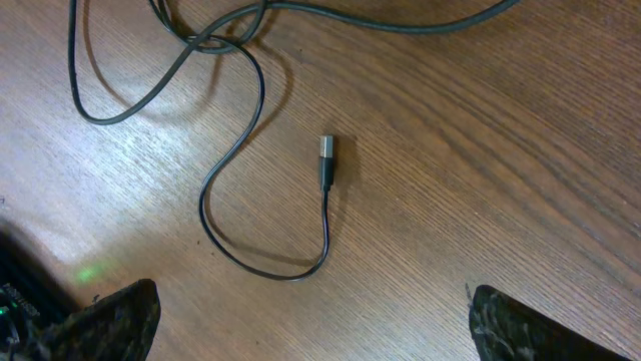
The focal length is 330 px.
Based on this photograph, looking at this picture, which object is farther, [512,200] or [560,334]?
[512,200]

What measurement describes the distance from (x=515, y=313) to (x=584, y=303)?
135 millimetres

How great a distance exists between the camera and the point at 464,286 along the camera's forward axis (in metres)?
0.186

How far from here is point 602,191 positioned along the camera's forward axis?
0.156 meters

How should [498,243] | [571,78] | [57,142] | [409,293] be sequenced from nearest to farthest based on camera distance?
1. [571,78]
2. [498,243]
3. [409,293]
4. [57,142]

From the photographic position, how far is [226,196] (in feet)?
0.759

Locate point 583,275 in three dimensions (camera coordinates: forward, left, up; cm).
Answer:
(16.5, -13.6, -4.9)

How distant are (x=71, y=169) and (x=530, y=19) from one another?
0.349 meters

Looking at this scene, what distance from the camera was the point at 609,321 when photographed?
0.165m

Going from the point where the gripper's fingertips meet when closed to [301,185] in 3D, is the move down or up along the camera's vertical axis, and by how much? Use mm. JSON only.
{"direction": "up", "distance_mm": 31}

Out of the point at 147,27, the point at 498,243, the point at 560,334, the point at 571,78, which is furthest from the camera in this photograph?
the point at 147,27

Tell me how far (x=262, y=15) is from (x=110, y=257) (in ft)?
0.791

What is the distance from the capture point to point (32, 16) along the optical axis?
0.266 metres

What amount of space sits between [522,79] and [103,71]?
0.933 ft

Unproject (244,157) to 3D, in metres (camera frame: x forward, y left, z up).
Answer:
(0.221, 0.049, 0.015)

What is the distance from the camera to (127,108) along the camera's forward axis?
0.248 m

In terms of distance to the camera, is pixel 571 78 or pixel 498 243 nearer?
pixel 571 78

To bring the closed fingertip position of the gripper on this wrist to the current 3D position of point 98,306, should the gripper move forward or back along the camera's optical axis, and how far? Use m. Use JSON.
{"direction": "back", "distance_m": 0.022}

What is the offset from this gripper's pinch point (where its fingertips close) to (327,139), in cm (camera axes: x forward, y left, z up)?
(9.7, -0.6, 5.8)

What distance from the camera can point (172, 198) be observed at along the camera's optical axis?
248 mm

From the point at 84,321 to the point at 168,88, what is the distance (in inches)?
7.84

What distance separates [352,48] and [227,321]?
8.48 inches

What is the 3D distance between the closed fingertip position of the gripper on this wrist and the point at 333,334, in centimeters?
14.5

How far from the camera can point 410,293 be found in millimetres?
198

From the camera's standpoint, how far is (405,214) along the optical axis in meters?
0.191

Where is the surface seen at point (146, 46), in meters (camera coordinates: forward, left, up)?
(0.233, 0.123, 0.096)

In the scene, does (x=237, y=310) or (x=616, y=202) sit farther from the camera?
(x=237, y=310)
